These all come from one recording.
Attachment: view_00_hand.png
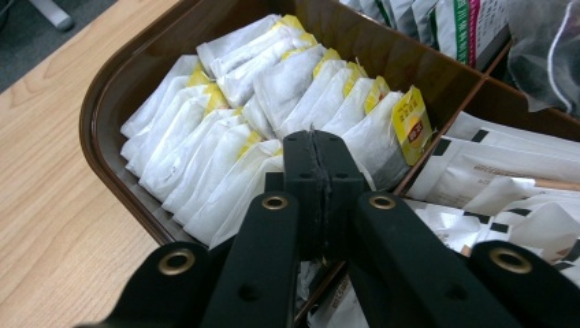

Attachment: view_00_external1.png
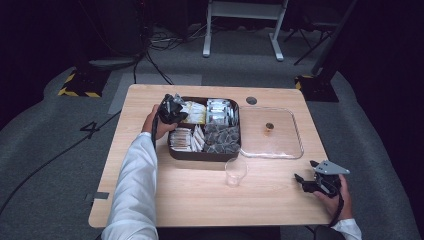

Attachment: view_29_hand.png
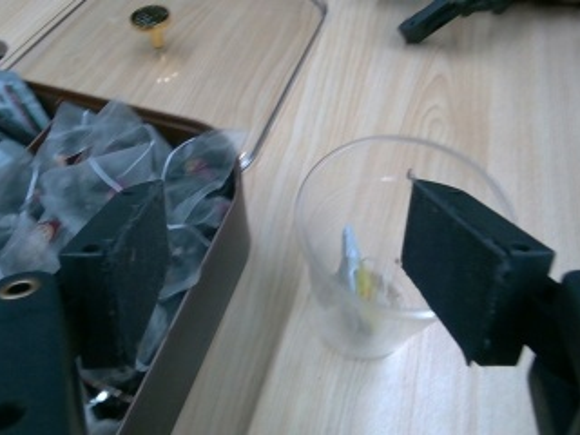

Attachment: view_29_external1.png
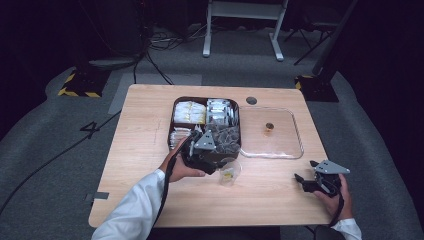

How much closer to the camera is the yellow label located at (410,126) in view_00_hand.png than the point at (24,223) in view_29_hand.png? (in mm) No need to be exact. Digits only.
26
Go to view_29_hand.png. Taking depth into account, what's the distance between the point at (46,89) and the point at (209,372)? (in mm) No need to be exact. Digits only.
182
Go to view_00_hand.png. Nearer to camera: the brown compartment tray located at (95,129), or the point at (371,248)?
point at (371,248)
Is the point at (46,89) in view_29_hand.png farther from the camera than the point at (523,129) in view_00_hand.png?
Yep
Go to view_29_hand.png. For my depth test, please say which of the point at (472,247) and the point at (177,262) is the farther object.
point at (177,262)
